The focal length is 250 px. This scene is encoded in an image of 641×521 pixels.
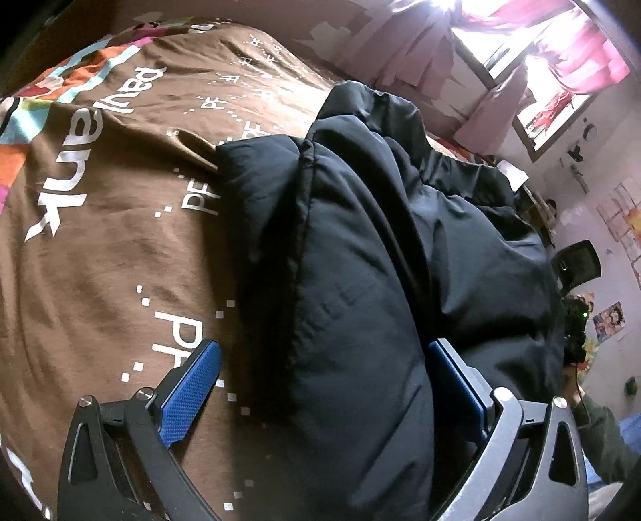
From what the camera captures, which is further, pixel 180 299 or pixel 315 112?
pixel 315 112

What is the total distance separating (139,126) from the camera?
0.134 meters

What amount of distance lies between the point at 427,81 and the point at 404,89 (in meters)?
0.121

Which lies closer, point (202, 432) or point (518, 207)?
point (202, 432)

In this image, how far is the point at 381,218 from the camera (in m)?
0.111

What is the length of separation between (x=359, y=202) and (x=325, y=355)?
6.7 centimetres

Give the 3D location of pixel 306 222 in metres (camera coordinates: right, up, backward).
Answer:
(-0.006, 0.020, -0.098)

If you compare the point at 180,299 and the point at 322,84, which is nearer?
the point at 180,299

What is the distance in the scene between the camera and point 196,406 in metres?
0.079

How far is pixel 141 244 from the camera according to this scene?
0.115m

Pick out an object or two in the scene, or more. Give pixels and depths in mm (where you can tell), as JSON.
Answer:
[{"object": "printed cover", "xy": [100, 261]}, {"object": "black padded coat", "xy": [352, 280], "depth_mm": 95}]

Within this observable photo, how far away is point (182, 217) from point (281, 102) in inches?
8.38

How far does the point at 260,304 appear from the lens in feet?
0.380

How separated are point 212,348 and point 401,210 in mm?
113

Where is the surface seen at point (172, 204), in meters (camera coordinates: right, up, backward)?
(-0.096, 0.043, -0.134)

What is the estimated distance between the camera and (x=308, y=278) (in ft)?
0.303

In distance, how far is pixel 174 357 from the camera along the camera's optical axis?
0.302 ft

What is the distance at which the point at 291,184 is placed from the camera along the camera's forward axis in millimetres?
127
